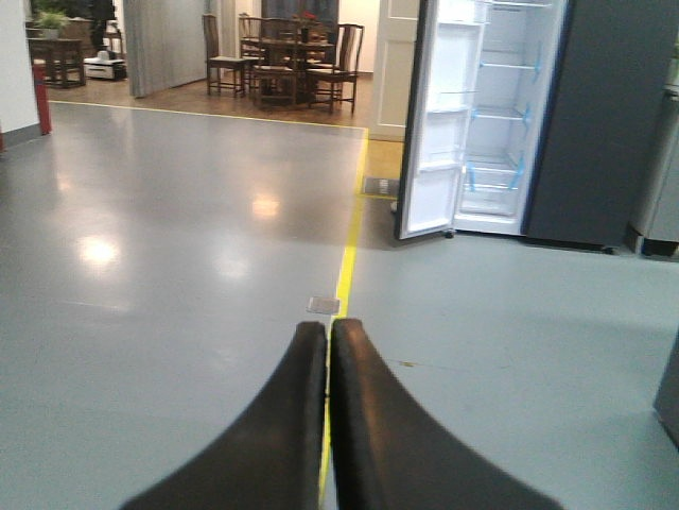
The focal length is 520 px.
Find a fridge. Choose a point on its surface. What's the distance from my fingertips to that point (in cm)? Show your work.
Where the fingertips would meet: at (327, 364), depth ≈ 12.0 cm
Fridge: at (515, 95), depth ≈ 295.6 cm
Ahead = object depth - fingertip depth = 295.6 - 12.0 = 283.6 cm
Right of the fingertips ≈ 105.7 cm
Down from the fingertips ≈ -80.4 cm
Straight-line distance = √(ahead² + right² + down²) = √(283.6² + 105.7² + (-80.4)²) = 313.2 cm
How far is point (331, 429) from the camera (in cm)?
11.2
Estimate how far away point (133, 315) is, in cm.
185.9
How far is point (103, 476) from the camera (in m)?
1.212
